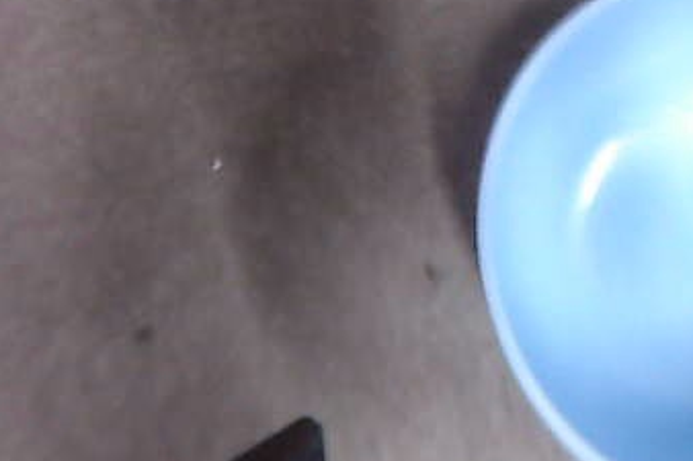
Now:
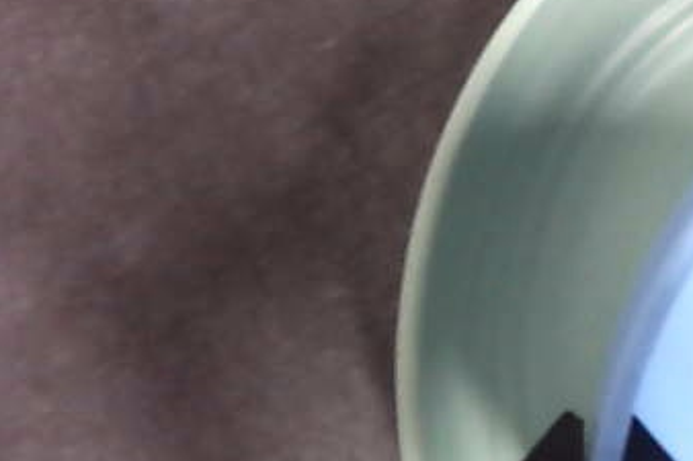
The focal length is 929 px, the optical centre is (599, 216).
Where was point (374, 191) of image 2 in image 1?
out of view
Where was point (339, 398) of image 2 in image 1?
out of view
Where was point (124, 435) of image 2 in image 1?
out of view
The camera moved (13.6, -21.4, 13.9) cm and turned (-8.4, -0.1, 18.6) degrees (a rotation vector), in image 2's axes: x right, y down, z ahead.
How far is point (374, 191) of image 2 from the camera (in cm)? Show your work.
Same point in image 1: out of view, so can't triangulate
Estimated depth ≈ 17.0 cm
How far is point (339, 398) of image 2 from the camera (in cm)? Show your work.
Same point in image 1: out of view, so can't triangulate
Estimated depth ≈ 16.6 cm
